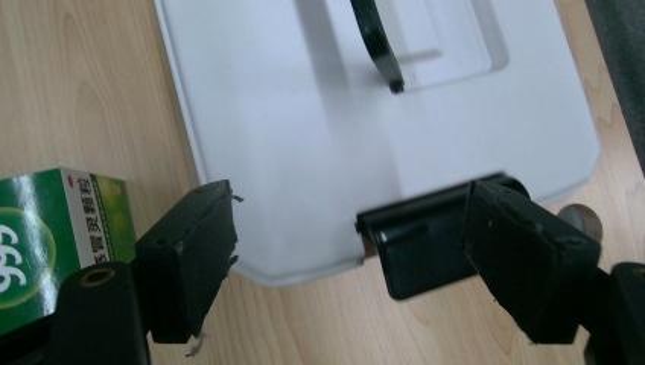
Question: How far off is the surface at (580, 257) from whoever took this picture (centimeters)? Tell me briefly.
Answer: From where the picture was taken, the surface at (580, 257) is about 6.1 cm away.

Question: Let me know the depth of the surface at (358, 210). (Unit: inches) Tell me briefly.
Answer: The estimated depth of the surface at (358, 210) from the camera is 5.2 in.

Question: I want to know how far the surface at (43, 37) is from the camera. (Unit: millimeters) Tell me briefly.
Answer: The surface at (43, 37) appears at a camera distance of 265 mm.

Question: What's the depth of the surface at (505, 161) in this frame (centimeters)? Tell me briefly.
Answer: Along the camera's viewing axis, the surface at (505, 161) is 14.3 cm out.

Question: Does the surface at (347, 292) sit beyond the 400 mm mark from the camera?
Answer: Nope.

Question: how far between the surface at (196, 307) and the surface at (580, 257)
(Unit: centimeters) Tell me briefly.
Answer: The straight-line distance between the surface at (196, 307) and the surface at (580, 257) is 7.8 cm.

